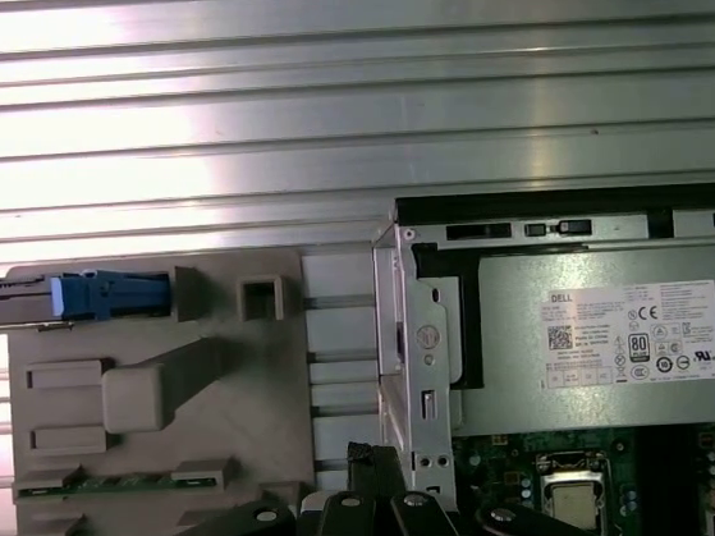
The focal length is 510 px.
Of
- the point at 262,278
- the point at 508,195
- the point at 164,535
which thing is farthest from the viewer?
the point at 164,535

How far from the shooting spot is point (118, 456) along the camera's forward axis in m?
0.361

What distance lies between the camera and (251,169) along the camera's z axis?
14.82 inches

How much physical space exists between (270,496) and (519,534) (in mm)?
289

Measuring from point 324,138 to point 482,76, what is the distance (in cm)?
12.9

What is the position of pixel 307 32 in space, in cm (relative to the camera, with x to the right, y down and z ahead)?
(-3.8, -17.8, 38.0)

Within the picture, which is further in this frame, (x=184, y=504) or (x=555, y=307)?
(x=184, y=504)

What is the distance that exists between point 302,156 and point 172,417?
0.213 meters

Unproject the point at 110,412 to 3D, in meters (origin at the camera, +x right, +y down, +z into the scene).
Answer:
(-0.112, 0.066, 0.226)

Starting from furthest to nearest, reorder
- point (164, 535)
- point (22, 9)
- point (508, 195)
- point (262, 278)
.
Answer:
point (22, 9) > point (164, 535) > point (262, 278) > point (508, 195)

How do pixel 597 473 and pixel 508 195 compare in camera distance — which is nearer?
pixel 508 195

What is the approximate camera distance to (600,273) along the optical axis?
0.720 ft

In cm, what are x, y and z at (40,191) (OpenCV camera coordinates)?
(-24.0, -5.8, 37.2)

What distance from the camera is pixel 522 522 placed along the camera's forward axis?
104 mm

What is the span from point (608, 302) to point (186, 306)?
25.7cm

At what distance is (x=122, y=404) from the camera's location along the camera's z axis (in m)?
0.226

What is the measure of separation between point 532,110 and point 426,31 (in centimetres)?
10.0

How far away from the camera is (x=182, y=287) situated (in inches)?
13.38

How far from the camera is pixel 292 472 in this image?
0.365m

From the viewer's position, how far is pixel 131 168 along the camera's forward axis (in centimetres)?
37.4

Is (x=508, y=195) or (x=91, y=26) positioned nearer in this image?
(x=508, y=195)

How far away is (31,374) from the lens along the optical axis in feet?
1.154

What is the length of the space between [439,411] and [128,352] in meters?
0.257
